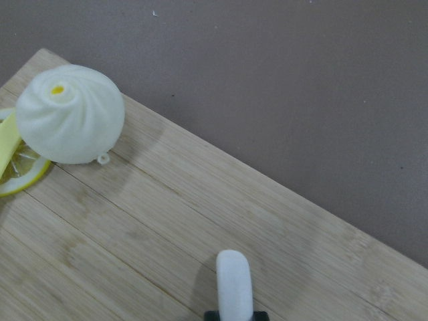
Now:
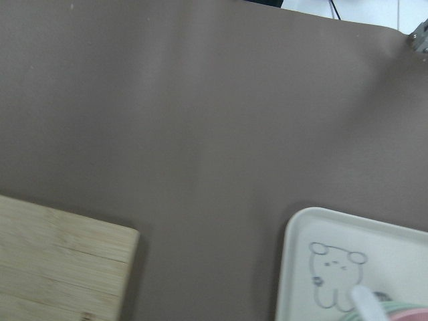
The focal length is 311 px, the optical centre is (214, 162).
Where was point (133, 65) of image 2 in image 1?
out of view
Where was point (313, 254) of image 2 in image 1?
out of view
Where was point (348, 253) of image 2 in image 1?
out of view
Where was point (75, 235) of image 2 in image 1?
[394, 288]
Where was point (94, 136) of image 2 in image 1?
[405, 124]
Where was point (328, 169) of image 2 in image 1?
out of view
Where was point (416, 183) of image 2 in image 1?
out of view
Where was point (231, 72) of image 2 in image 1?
out of view
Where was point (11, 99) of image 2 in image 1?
[278, 35]
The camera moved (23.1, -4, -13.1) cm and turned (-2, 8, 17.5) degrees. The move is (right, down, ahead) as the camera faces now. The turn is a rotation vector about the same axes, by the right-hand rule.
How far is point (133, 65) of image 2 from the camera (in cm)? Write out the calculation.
In image 1: out of view, so can't triangulate
Depth ~ 40.3 cm
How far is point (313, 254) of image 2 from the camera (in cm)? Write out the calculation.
In image 1: out of view, so can't triangulate
Depth ~ 33.1 cm
